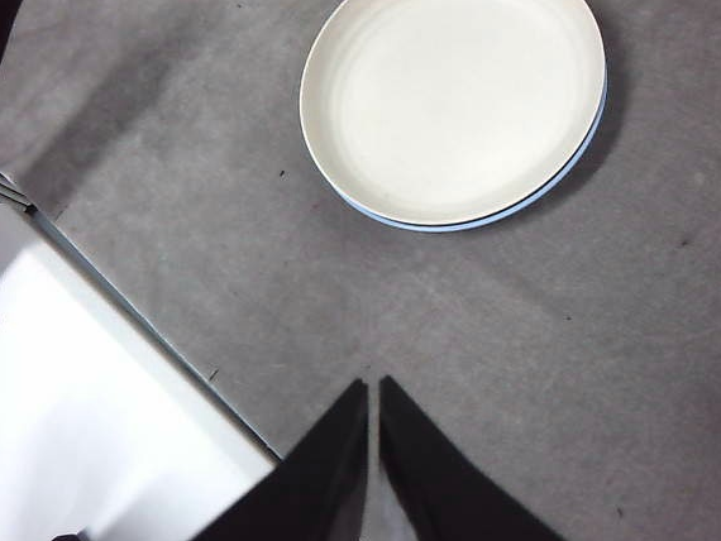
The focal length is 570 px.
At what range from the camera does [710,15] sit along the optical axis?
1.195 feet

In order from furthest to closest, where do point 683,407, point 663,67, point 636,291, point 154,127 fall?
point 154,127, point 663,67, point 636,291, point 683,407

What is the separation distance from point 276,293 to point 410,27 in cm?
22.5

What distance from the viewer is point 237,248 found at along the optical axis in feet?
1.408

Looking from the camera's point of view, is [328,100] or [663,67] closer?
[663,67]

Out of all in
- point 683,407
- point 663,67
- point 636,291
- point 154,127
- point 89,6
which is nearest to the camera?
point 683,407

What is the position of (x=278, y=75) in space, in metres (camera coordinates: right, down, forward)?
(-0.067, -0.161, 0.468)

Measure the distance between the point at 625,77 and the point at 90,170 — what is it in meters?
0.432

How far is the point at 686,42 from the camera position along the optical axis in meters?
0.364

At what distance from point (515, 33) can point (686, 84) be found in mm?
115

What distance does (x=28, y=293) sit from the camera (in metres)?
0.479

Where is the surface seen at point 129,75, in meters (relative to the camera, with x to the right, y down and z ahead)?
(-0.211, -0.179, 0.525)

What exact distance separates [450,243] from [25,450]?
1.141ft

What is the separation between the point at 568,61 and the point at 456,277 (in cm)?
16.0

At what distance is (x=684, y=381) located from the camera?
1.008ft

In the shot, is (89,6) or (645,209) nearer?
(645,209)

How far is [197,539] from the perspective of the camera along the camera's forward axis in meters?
0.071

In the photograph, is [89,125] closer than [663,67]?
No

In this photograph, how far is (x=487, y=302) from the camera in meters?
0.355

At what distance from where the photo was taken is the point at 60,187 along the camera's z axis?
0.509 meters

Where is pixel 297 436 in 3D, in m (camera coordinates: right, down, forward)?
(-0.040, 0.107, 0.369)

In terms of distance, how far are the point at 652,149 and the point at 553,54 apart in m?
0.091

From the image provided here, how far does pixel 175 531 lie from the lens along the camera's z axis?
37.4 cm
